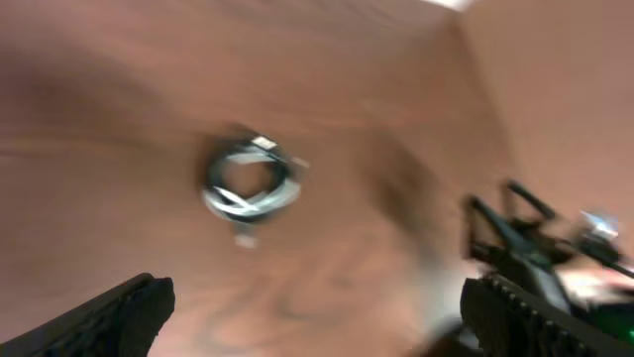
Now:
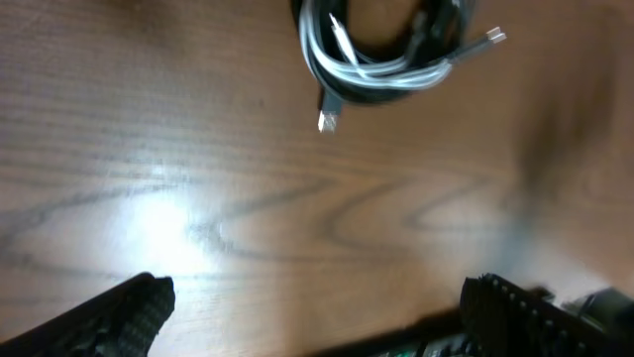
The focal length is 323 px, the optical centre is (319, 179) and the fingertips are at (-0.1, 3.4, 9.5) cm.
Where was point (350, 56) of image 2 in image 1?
[237, 201]
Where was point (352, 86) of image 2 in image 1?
[252, 216]
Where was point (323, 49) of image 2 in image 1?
[224, 203]
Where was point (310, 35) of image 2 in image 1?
[210, 200]
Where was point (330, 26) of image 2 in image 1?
[219, 192]
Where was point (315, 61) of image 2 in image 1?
[219, 211]
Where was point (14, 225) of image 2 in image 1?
out of view
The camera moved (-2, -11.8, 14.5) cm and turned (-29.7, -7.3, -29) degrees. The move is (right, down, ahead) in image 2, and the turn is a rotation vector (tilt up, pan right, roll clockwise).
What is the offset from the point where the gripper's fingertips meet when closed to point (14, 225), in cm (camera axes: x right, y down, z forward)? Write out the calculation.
Match in image 1: out of view, so can't triangulate
Depth: about 17.4 cm
Right of the camera: about -16.7 cm
Down from the camera: about 2.5 cm
Offset = (right, down, depth) - fingertips = (-16.7, 2.5, 17.4) - (-0.1, 3.4, 9.5) = (-16.6, -0.9, 7.9) cm
Between the fingers? no
